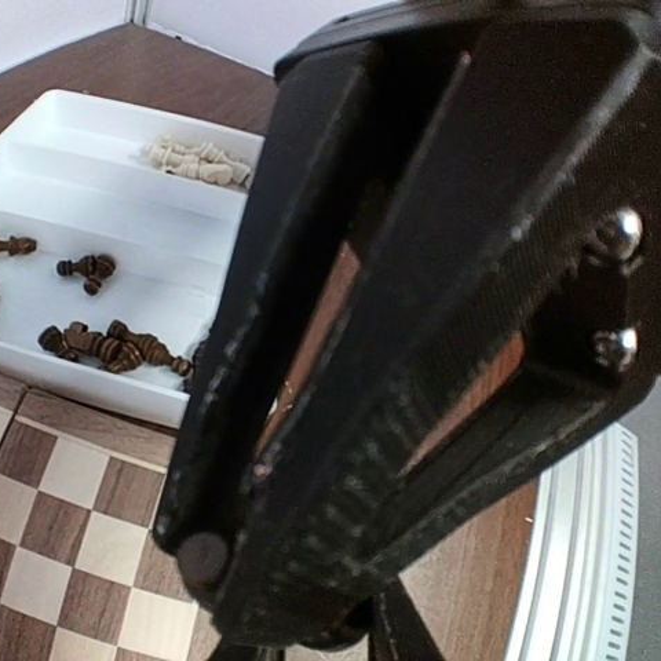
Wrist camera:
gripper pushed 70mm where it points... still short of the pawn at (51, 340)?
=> yes
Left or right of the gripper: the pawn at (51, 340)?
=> left
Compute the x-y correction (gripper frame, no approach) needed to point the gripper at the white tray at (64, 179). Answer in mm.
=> left 222mm, up 76mm
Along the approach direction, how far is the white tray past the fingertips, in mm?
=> 296mm
